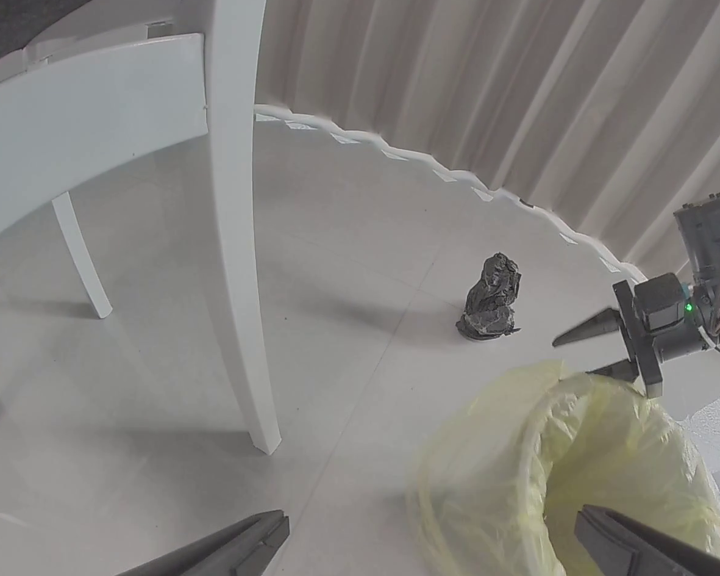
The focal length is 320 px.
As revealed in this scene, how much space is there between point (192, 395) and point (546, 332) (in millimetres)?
661

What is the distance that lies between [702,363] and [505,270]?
0.881m

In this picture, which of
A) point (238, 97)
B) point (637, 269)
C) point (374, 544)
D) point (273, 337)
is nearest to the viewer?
point (238, 97)

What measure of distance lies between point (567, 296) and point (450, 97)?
78.9cm

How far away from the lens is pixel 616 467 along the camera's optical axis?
196 mm

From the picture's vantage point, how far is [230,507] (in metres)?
0.307

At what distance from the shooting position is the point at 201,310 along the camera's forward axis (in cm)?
51.2

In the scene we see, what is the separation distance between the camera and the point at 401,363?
0.489 meters

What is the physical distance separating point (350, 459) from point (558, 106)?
1.152m

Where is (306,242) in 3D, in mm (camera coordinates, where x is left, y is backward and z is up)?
(113, -682, 96)

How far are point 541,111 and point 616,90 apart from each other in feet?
0.832

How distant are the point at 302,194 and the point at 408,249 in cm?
31.9

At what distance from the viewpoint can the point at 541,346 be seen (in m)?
0.560

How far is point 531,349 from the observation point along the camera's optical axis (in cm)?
55.1

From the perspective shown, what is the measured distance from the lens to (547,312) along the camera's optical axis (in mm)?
642

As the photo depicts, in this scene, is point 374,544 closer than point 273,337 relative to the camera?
Yes

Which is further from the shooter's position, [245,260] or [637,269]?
[637,269]

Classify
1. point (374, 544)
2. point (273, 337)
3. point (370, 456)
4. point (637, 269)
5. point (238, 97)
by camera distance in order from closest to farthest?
point (238, 97) < point (374, 544) < point (370, 456) < point (273, 337) < point (637, 269)

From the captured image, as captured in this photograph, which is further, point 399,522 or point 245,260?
point 399,522

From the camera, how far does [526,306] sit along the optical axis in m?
0.647

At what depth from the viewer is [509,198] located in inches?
42.41

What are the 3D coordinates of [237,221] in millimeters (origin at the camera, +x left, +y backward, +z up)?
(64, -165, 35)

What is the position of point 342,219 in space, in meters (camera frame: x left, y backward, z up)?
(0.042, -0.766, 0.162)
